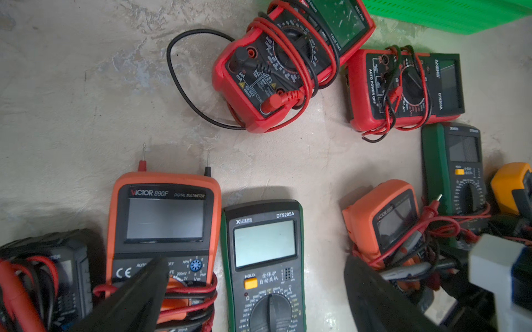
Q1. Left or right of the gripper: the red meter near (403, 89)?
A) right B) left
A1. A

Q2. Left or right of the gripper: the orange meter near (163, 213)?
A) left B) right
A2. A

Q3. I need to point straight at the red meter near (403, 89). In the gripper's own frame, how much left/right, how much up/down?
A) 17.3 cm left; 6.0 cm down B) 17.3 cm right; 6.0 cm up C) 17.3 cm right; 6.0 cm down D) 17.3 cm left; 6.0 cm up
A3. B

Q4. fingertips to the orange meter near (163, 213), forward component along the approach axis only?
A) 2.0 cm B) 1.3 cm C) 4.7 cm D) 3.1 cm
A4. C

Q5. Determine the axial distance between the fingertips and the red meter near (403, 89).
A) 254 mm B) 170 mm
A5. B

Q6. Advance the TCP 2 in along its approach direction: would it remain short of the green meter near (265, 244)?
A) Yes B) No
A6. A

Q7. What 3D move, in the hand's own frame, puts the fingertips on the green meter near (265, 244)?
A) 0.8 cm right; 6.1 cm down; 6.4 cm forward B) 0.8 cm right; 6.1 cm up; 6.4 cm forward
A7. A

